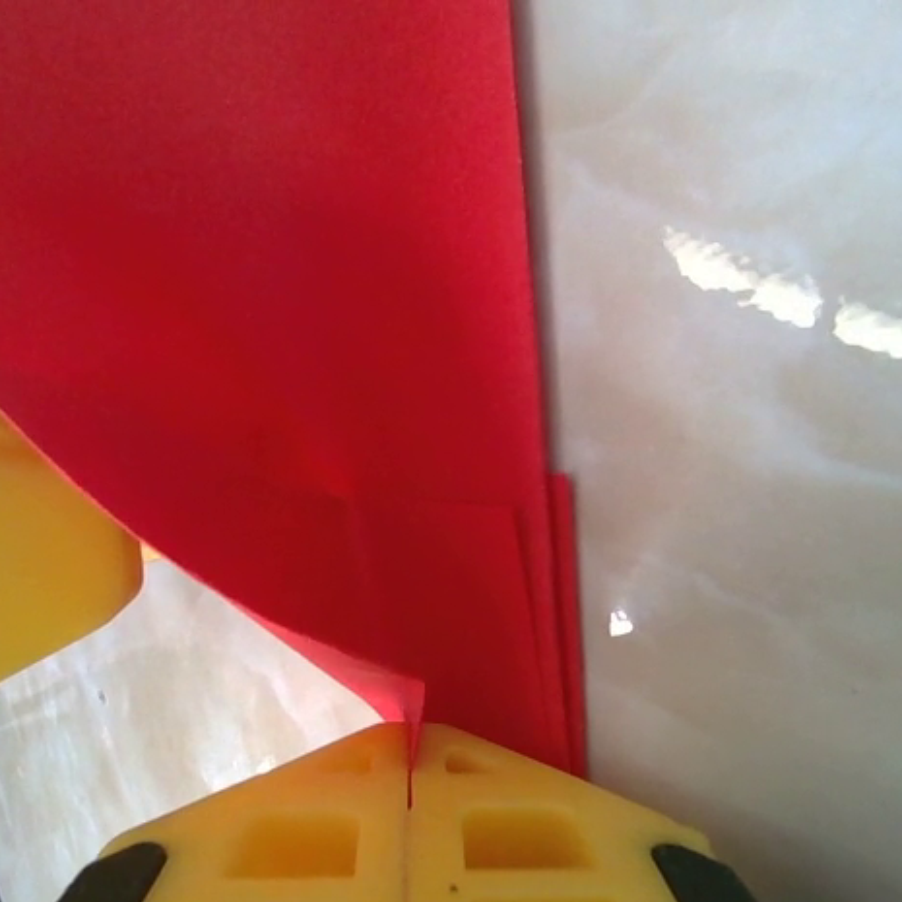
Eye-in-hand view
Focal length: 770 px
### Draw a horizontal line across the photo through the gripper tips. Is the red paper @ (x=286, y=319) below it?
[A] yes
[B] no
B

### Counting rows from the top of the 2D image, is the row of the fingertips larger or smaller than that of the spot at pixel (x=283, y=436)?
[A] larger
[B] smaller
A

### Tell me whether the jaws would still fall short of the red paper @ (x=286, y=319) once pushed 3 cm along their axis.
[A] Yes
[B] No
B

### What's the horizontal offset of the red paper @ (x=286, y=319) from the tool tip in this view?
Left 1.5 cm.

